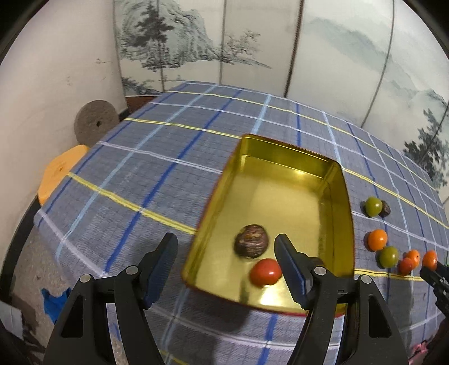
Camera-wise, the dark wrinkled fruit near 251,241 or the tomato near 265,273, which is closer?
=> Going with the tomato.
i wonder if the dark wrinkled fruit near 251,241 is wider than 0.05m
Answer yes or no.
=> no
